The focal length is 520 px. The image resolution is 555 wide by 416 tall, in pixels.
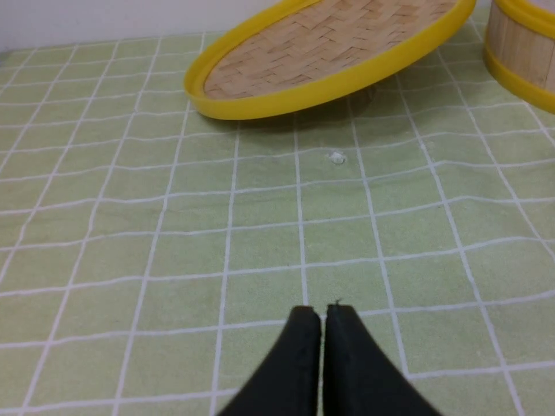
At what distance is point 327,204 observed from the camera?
0.35 metres

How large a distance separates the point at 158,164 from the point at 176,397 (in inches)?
7.92

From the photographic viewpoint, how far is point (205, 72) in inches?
19.48

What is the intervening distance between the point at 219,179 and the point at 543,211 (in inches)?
8.73

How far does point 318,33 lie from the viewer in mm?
515

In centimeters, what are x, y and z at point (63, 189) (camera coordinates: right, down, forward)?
(-15.7, -1.3, 39.8)

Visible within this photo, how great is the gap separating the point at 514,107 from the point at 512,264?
175 mm

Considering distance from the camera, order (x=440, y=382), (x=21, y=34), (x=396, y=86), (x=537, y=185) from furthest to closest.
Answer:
(x=21, y=34)
(x=396, y=86)
(x=537, y=185)
(x=440, y=382)

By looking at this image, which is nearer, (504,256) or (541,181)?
(504,256)

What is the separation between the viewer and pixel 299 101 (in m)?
0.36

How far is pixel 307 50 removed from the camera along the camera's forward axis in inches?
19.63

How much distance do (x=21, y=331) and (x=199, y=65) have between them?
0.958 feet

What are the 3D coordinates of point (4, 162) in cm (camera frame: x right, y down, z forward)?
(-21.8, -3.7, 43.7)

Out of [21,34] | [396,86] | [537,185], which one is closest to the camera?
[537,185]

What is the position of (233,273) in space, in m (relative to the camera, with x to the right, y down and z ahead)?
(-0.026, 0.040, 0.315)

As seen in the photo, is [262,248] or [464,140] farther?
[464,140]

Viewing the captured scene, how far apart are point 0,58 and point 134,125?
24.5cm

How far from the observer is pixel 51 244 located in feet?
1.16

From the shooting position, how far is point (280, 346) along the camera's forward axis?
94 mm

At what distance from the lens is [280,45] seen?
1.717 ft

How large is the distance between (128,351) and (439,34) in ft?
0.93

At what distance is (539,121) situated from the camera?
0.39 metres

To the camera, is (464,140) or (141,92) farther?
(141,92)
